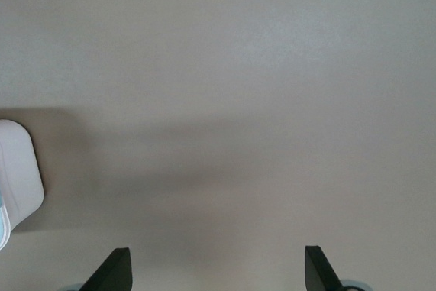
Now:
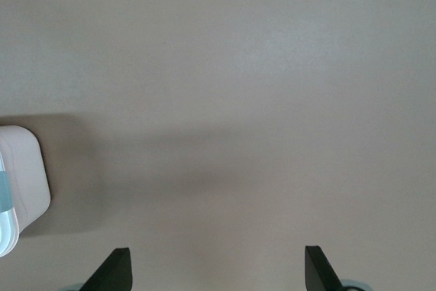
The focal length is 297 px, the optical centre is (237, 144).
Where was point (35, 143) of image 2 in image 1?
[27, 138]
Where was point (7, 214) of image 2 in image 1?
out of view
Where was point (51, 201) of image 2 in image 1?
[45, 197]
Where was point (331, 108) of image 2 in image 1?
[331, 101]
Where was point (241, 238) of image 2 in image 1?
[239, 234]
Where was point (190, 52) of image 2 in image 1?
[185, 43]
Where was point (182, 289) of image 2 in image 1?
[180, 285]
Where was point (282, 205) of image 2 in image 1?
[280, 201]
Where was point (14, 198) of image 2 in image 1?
[4, 196]
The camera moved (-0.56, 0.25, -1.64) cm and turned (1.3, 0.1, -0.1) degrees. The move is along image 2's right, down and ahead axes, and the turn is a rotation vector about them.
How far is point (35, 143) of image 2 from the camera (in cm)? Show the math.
In image 1: (27, 138)
Lens distortion: small
With the camera's turn undone = (27, 138) rotated by (-1.3, -0.1, 0.1) degrees = (26, 144)
Parallax in x = 26 - 35 = -9 px, too small to triangulate
Depth ≈ 57.3 cm
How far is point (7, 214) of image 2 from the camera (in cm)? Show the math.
In image 1: out of view, so can't triangulate
Depth ≈ 47.5 cm
